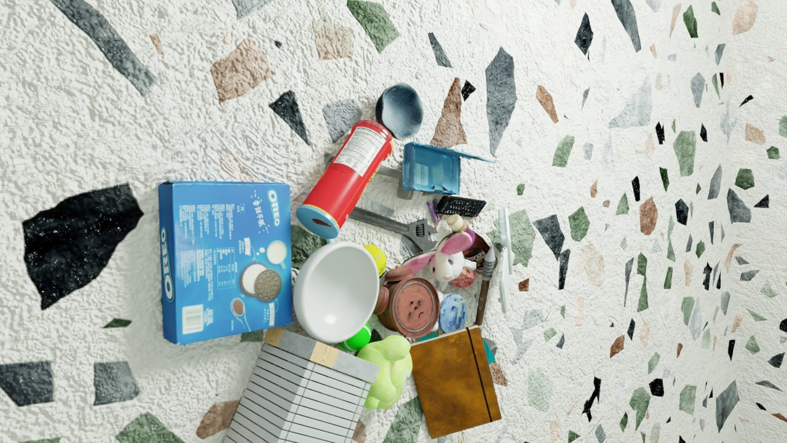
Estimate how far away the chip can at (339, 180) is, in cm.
99.4
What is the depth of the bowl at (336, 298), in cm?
98.2
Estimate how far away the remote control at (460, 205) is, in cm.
124.4
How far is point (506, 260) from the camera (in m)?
1.236
